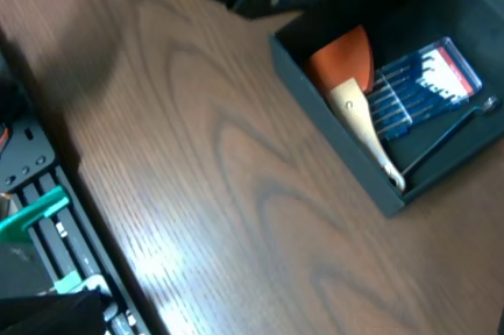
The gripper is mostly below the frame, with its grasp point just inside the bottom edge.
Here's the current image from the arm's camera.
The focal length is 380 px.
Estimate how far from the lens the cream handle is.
37.2 centimeters

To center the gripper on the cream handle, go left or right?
Right

